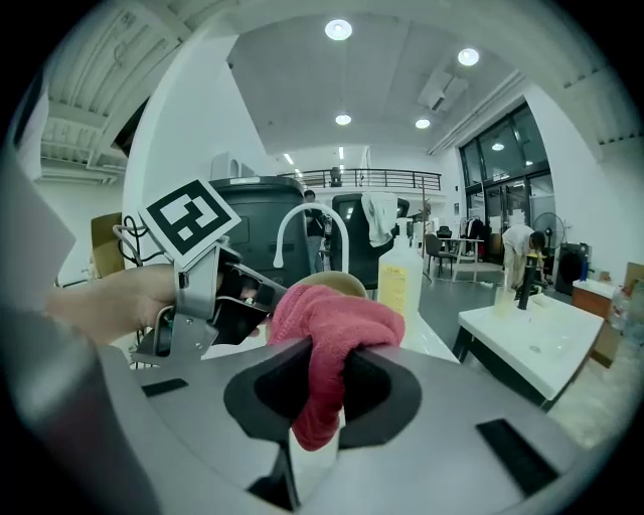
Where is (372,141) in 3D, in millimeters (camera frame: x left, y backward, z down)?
(-1807, -4748, -4539)

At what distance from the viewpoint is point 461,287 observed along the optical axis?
2.040 meters

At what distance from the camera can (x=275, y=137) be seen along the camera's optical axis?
14.534 ft

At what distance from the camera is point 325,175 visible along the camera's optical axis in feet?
17.621

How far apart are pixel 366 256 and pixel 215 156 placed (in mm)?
2185

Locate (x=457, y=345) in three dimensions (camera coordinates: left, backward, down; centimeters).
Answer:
(-49.4, -41.6, 31.7)

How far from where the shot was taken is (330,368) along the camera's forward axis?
0.264 feet

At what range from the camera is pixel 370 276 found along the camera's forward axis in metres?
0.972

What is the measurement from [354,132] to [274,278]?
6.113 meters

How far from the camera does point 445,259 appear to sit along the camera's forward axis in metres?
2.887

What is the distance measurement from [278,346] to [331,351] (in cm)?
3.1

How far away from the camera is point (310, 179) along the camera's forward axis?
5344 mm

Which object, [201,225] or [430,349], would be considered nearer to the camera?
[201,225]

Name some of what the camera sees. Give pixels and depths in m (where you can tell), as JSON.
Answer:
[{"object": "bowl", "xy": [332, 282]}, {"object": "cloth", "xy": [332, 337], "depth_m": 0.083}]

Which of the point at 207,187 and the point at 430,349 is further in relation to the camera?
the point at 430,349

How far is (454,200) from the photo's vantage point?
4550 mm

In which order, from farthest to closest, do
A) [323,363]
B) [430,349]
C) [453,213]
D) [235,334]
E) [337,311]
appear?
[453,213], [430,349], [235,334], [337,311], [323,363]

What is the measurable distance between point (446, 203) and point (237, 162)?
6894 mm
